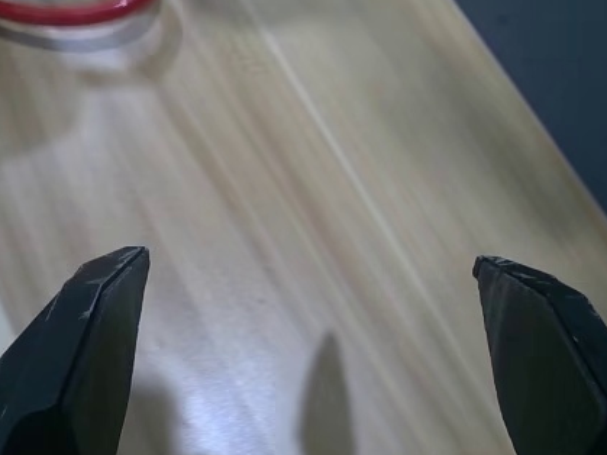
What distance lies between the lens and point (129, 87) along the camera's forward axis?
8.81 inches

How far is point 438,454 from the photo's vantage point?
199 millimetres

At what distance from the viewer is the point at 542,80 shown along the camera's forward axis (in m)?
0.260

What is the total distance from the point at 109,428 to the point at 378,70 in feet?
0.673

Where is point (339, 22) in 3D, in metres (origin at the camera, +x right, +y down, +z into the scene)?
(0.016, -0.093, 0.263)

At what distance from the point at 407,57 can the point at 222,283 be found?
0.138 m

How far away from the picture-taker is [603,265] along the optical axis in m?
0.247

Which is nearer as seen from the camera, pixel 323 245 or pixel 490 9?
pixel 323 245

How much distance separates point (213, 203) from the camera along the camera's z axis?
0.214 m

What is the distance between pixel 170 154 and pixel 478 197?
0.420ft

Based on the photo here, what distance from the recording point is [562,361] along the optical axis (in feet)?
0.304

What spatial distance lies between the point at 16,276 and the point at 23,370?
12.1cm

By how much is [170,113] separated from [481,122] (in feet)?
0.448

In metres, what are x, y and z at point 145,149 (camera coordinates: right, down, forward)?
(-0.060, -0.030, 0.215)

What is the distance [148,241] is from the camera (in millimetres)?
202

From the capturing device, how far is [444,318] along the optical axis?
220 millimetres

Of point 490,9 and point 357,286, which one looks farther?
point 490,9

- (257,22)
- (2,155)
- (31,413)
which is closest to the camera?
(31,413)

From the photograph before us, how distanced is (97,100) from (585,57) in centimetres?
19.6

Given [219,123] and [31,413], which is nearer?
[31,413]

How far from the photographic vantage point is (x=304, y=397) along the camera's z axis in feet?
0.641

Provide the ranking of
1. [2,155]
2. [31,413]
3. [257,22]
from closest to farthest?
[31,413], [2,155], [257,22]

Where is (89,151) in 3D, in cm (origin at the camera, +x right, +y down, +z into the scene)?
(-8.0, -2.8, 20.9)
